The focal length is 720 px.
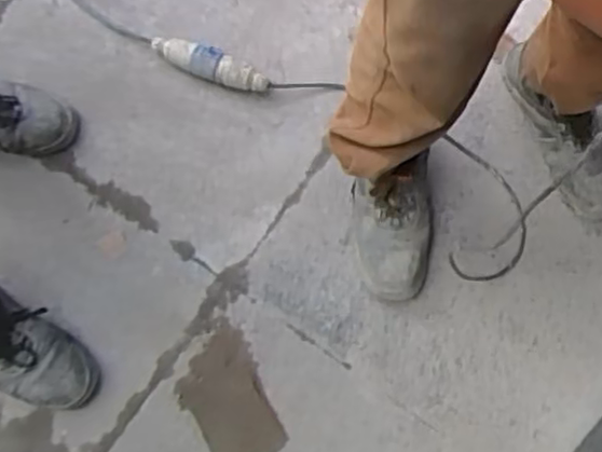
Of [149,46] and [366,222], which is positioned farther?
[149,46]

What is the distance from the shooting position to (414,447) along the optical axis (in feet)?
3.425

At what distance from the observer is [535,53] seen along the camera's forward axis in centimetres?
96.3

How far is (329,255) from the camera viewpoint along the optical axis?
1.123 metres

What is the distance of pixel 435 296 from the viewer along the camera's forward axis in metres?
1.087

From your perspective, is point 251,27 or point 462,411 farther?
point 251,27

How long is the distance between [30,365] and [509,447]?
0.699 m

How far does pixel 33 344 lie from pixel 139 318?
0.146m

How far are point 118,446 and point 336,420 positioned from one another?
320 millimetres

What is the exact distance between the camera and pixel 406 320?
42.59 inches

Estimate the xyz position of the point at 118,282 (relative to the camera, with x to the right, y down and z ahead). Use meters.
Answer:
(-0.276, 0.085, 1.140)

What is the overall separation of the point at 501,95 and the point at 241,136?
0.431m

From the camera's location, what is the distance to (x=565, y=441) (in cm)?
102.0

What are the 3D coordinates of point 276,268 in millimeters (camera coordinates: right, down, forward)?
(-35, 65, 1128)

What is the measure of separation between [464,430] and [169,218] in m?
0.557

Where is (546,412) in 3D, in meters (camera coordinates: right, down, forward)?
(0.364, 0.277, 1.036)

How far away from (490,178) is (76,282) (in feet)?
2.164

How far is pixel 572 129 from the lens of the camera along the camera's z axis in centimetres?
104.4

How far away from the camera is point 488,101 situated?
3.775 ft

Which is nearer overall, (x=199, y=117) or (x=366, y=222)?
(x=366, y=222)

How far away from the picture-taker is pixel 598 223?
108.5 centimetres
